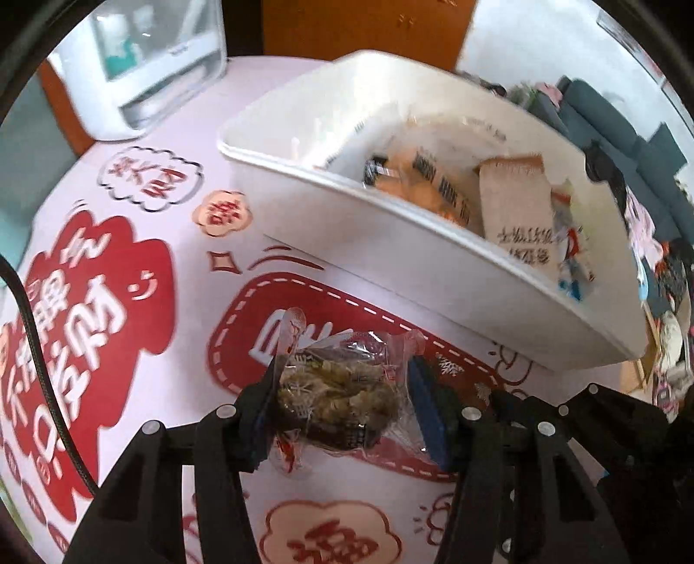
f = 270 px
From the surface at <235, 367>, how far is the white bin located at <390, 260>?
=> 11.8 cm
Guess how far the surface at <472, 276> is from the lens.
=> 12.5 cm
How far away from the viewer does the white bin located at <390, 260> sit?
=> 15.0 cm
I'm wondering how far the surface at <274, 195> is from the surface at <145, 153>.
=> 28.1 cm
